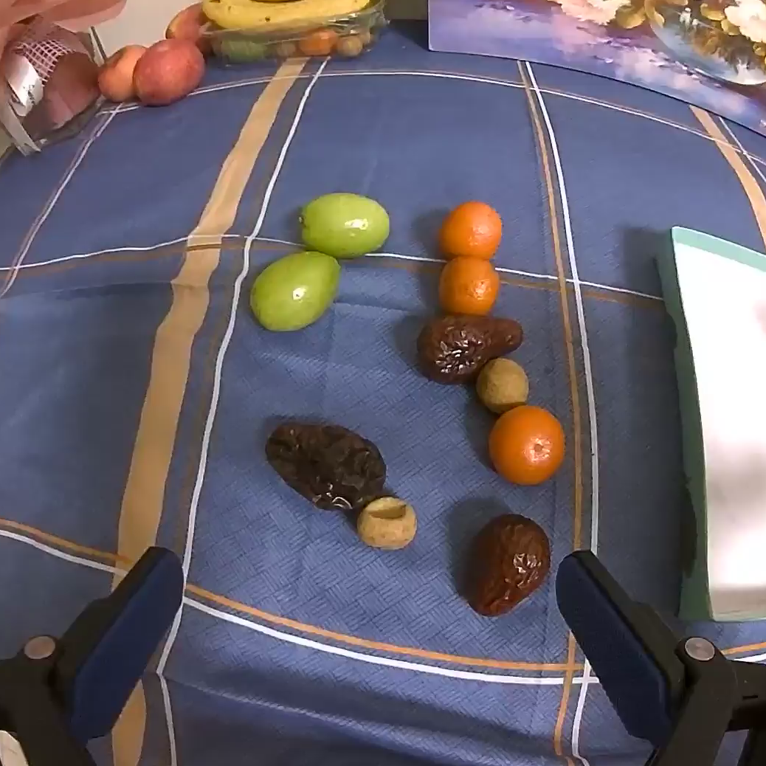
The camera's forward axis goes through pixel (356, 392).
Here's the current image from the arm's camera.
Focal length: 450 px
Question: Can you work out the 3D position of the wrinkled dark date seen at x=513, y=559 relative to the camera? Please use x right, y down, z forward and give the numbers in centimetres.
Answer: (5.9, 5.7, 16.9)

